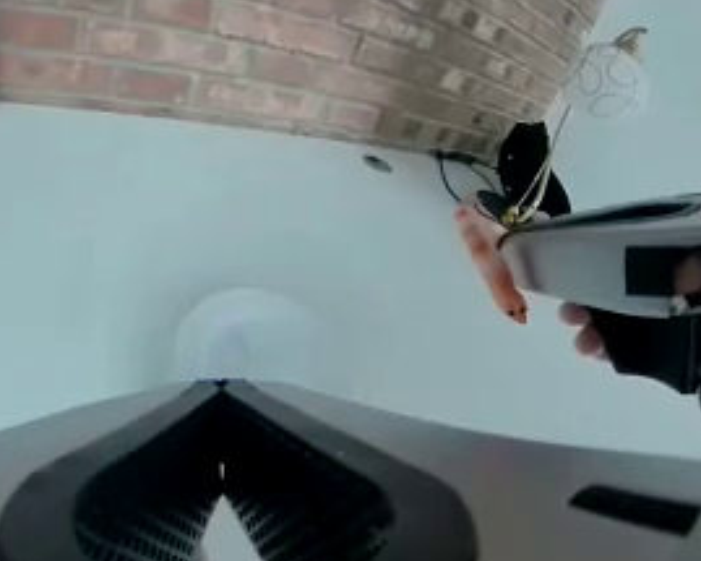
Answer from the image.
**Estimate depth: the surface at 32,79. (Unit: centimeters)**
34.5 cm, roughly.

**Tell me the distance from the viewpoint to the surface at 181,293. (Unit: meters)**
Looks like 0.315 m.

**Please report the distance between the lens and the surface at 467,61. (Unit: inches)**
The camera is 28.3 in from the surface at 467,61.

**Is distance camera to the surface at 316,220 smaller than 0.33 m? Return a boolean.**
False

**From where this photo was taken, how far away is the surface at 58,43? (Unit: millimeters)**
The depth is 332 mm.

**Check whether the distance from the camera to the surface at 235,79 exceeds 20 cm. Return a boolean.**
True

